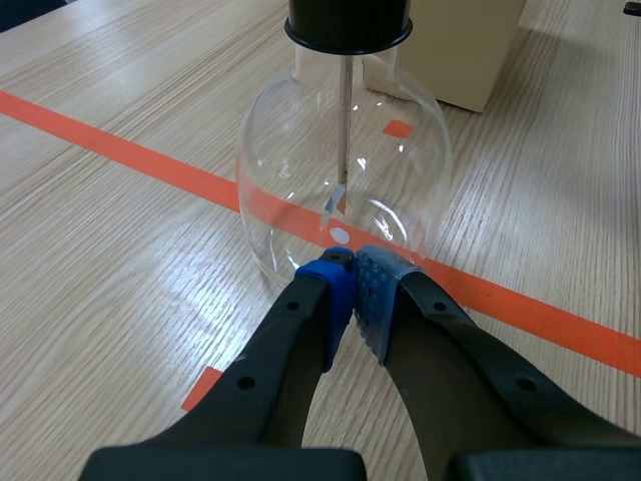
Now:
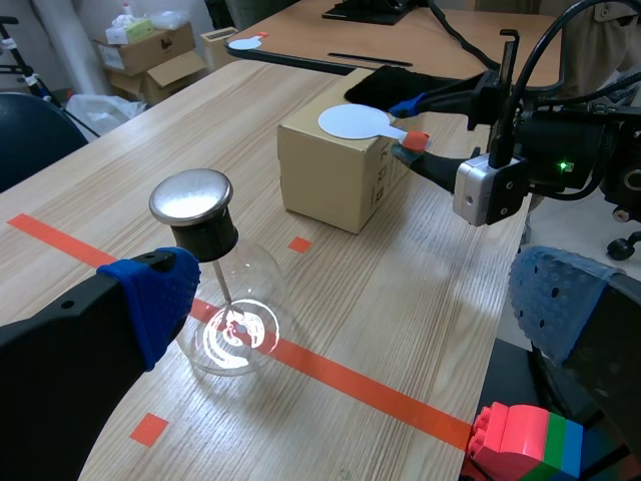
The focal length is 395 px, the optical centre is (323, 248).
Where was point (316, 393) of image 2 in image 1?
hidden
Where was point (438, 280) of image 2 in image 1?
[618, 172]
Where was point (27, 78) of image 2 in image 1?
out of view
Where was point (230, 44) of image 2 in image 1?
out of view
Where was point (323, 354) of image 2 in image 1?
[478, 274]
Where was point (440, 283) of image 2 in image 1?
[622, 173]
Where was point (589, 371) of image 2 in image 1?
on the gripper
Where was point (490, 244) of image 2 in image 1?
out of view
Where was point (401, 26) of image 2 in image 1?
out of view
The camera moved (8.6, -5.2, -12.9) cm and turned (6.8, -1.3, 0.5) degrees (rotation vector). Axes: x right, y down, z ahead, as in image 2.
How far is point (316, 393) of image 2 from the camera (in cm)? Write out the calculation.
Match in image 1: hidden, so can't triangulate
Depth ≈ 30.3 cm
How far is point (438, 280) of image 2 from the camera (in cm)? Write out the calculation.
Match in image 1: (618, 172)
Lens distortion: small
Without the rotation = (618, 172) rotated by (-6.8, 1.3, -0.5) degrees = (627, 216)
Parallax in x = 627 − 438 = 189 px
Pixels from centre = 627 − 323 = 304 px
Depth = (focal length × move right − pixels from centre × move ahead) / parallax = (395 × 8.6 − 304 × (-12.9)) / 189 = (3397 − (-3921.6)) / 189 = 7318.6 / 189 = 38.7 cm
